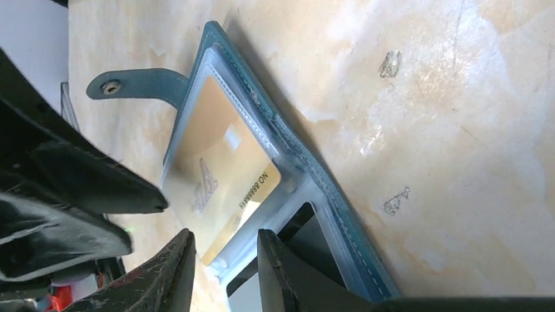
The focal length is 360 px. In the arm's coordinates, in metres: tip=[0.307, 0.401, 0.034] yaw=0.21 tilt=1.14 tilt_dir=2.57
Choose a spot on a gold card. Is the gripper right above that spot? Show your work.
Gold card: at (223, 176)
Where the gripper would land: (245, 231)
Gap right in the picture ≈ -0.011 m
Gap up in the picture ≈ 0.023 m
Picture right, in the arm's axes = (cos(yaw), sin(yaw)) = (cos(0.21), sin(0.21)) = (0.978, 0.208)
Picture up, in the arm's axes = (-sin(yaw), cos(yaw)) = (-0.208, 0.978)
Move = gap right * picture right + gap up * picture up = -0.011 * (0.978, 0.208) + 0.023 * (-0.208, 0.978) = (-0.016, 0.020) m
New position = tip + move = (0.307, 0.401) + (-0.016, 0.020) = (0.291, 0.421) m
Distance to move = sqrt((-0.016)^2 + 0.020^2) = 0.026 m
Lined up (within 0.02 m)? 0.026 >= 0.02, so no
